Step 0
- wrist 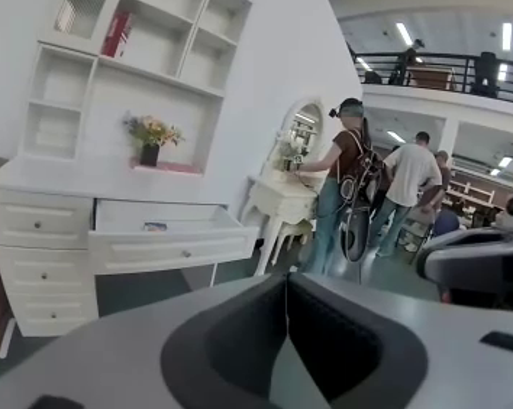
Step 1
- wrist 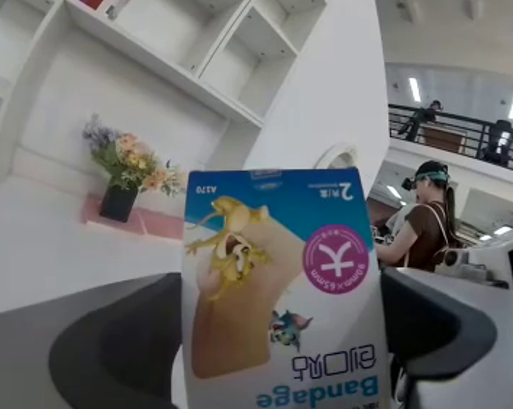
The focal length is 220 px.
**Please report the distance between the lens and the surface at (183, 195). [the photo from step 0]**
Depth: 1.31 m.

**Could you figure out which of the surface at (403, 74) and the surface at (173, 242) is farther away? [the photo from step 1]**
The surface at (403, 74) lies farther out.

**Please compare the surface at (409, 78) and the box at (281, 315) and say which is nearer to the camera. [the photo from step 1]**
Going with the box at (281, 315).

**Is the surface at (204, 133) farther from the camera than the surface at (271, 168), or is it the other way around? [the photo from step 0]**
The surface at (271, 168) is farther.

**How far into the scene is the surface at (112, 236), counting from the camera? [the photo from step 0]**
It's roughly 0.58 m from the lens.

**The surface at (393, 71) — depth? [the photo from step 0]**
It's roughly 3.59 m from the lens.

